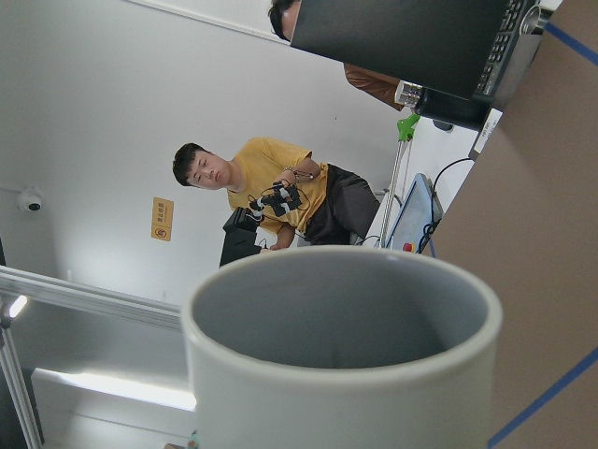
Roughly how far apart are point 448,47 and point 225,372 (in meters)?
0.729

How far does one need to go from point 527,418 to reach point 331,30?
592 mm

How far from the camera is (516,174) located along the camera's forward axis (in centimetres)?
60.0

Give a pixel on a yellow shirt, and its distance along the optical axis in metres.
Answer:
[264,166], 2.102 metres

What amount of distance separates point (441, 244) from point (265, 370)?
2.448ft

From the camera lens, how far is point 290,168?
2.026 metres

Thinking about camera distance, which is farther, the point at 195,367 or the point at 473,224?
the point at 473,224

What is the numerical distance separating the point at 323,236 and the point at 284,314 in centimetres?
195.3

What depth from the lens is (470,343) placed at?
104mm

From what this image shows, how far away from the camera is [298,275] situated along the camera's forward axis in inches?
6.05

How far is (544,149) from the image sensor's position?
55.1 centimetres

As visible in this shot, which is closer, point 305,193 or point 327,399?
point 327,399

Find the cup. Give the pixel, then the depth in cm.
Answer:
[340,318], 15.6 cm

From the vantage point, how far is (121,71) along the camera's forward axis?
105.84 inches

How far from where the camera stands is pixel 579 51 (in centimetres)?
52.4

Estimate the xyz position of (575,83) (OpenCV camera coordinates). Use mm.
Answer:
(333, -169, 521)

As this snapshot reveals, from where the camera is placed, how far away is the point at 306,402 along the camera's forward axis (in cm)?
8.6

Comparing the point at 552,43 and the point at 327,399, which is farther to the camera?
the point at 552,43

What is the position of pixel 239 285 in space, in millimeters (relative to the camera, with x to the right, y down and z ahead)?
(-20, 21, 143)
